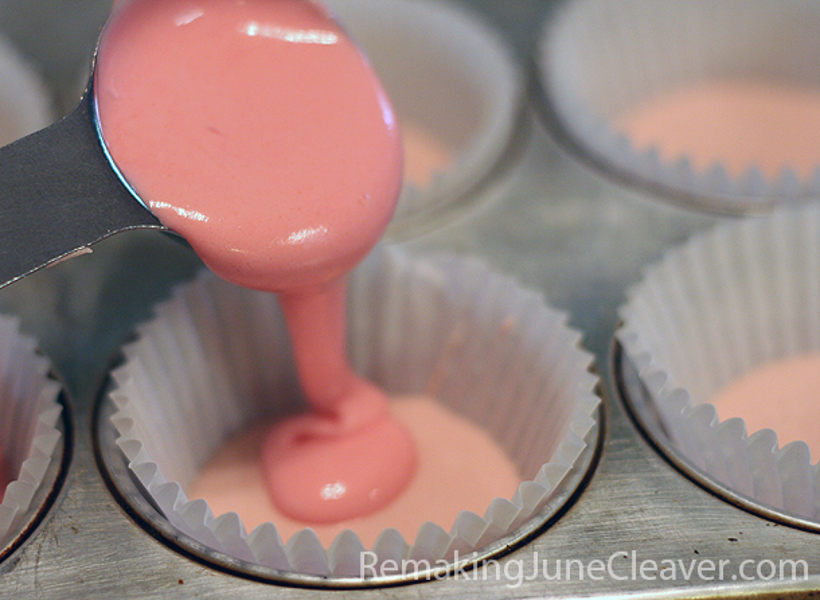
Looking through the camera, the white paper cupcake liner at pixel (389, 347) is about 21.3 cm away.
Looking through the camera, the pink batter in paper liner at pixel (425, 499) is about 19.8 cm away.
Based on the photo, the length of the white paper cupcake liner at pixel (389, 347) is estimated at 7.0 cm.
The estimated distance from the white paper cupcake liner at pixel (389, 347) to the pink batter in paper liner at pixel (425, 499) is 2.7 cm.
